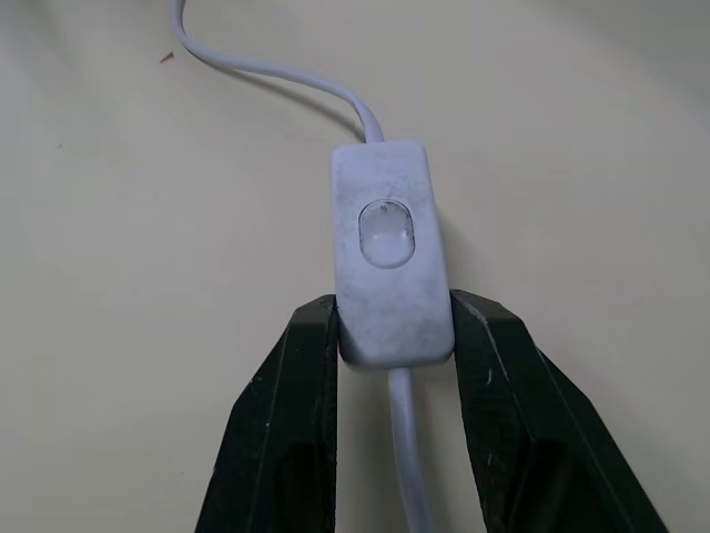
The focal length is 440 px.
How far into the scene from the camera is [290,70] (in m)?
0.17

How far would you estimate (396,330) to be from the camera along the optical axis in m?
0.09

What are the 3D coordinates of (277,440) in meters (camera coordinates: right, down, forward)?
(-0.010, 0.025, 0.062)

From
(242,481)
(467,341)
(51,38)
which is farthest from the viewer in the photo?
(51,38)

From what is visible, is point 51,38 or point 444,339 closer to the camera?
point 444,339

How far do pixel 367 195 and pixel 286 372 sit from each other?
0.05 meters

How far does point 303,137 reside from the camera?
0.16m

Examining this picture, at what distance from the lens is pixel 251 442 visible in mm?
62

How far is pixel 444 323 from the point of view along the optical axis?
0.09 meters

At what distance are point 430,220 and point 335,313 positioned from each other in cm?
3.0

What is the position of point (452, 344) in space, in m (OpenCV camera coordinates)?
(0.021, 0.016, 0.087)

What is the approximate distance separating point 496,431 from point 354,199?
0.06 meters

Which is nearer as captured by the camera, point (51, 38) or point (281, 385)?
point (281, 385)

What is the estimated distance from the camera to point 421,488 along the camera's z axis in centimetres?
8.5

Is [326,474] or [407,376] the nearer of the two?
[326,474]

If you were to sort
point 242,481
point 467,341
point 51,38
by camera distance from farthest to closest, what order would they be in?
point 51,38 > point 467,341 > point 242,481

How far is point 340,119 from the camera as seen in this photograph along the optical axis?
160 millimetres

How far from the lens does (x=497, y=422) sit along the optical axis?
2.72 inches

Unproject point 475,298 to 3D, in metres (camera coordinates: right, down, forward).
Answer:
(0.025, 0.006, 0.088)

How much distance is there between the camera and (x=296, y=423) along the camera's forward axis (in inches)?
2.49

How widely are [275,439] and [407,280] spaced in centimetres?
4.3
